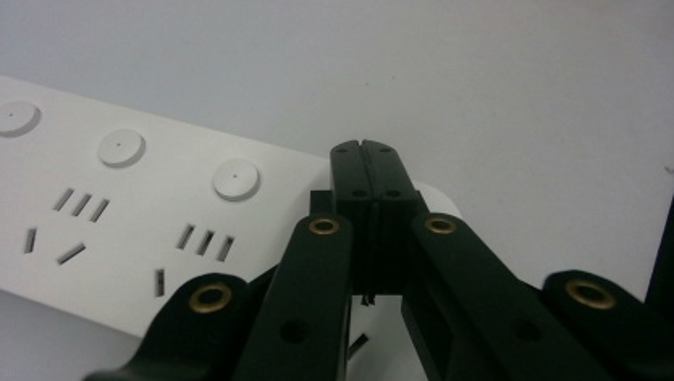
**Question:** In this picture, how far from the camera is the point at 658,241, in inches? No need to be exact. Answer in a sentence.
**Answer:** I'd say 5 inches.

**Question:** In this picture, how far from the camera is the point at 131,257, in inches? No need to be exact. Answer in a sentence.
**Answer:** I'd say 4 inches.

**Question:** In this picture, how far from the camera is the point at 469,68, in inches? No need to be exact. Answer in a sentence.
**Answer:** I'd say 7 inches.

